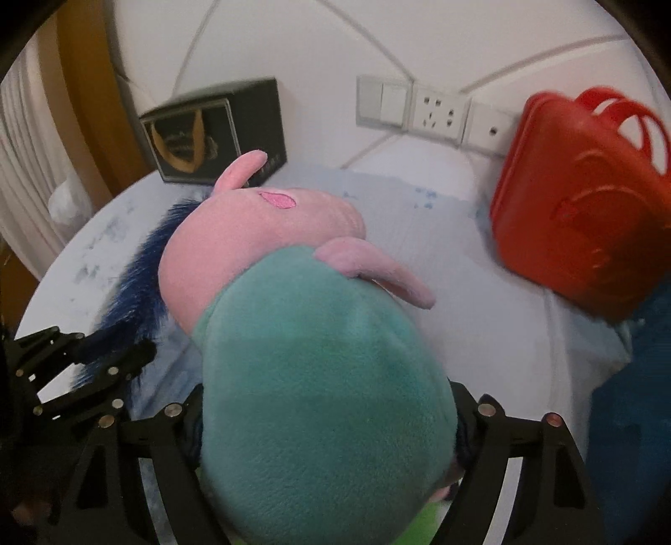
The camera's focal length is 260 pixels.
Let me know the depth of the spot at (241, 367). 74mm
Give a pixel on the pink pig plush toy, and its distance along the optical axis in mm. (302, 336), 79mm
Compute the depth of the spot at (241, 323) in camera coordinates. 83mm
